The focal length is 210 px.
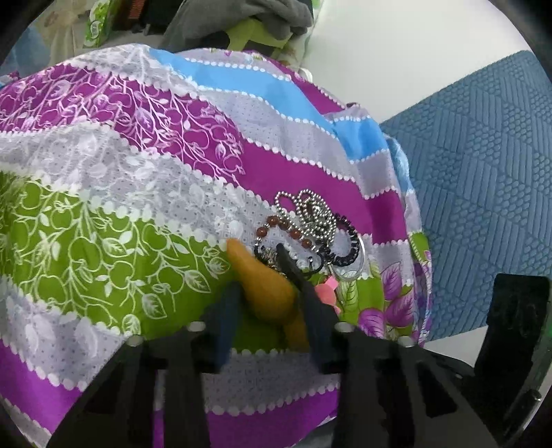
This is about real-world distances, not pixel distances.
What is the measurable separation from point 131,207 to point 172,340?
7.7cm

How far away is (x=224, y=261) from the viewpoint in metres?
0.13

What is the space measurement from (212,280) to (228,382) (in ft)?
0.20

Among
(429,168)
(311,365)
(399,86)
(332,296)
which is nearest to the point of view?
(311,365)

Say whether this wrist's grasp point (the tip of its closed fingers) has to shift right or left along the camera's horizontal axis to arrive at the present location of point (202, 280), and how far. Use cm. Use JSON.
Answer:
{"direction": "left", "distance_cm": 3.9}

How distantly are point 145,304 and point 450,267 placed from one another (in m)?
0.32

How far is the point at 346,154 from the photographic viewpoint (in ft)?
0.86

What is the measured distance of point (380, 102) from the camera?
35.0 cm

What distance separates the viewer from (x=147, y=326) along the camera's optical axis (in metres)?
0.09

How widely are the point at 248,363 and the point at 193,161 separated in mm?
136

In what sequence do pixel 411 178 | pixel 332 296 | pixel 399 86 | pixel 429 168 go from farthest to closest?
pixel 399 86
pixel 411 178
pixel 429 168
pixel 332 296

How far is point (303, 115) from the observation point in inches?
8.62

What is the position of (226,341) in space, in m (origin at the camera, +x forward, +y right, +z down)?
(0.076, -0.018, 0.044)

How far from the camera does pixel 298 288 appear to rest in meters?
0.12

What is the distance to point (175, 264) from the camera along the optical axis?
0.357 feet

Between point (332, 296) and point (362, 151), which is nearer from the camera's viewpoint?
point (332, 296)

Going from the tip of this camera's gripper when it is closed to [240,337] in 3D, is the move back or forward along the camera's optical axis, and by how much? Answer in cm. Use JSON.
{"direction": "back", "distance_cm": 1.9}

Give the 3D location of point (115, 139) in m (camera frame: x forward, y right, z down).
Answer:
(0.101, -0.101, -0.059)

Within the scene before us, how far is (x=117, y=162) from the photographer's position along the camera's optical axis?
0.10 metres

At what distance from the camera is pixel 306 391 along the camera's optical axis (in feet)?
0.40

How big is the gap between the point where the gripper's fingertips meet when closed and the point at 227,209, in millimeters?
58

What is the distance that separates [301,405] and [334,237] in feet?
0.49

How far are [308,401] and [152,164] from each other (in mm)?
199

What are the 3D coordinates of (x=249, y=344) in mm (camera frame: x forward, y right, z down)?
(112, -12, 66)

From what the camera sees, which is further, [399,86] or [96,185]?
[399,86]

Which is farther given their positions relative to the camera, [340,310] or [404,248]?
[404,248]

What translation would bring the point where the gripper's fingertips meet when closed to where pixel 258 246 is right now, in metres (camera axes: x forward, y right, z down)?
(0.014, -0.008, -0.025)
